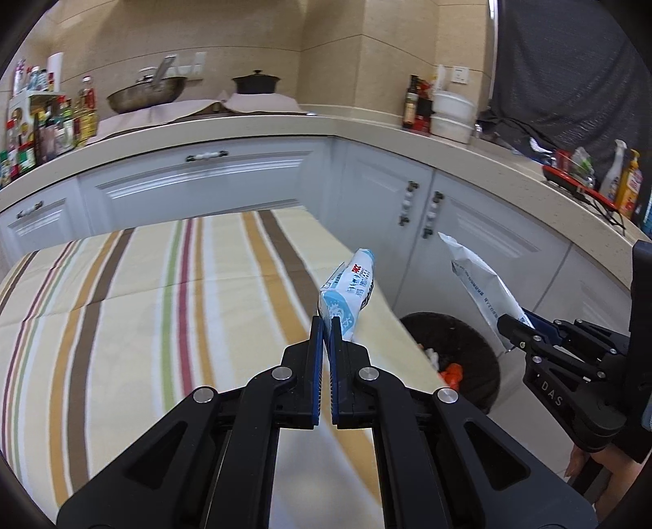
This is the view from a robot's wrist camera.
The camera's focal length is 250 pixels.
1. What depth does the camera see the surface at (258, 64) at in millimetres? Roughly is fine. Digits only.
890
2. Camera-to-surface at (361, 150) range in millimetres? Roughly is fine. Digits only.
676
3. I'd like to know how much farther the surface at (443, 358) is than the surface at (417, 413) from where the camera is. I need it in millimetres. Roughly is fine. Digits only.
460
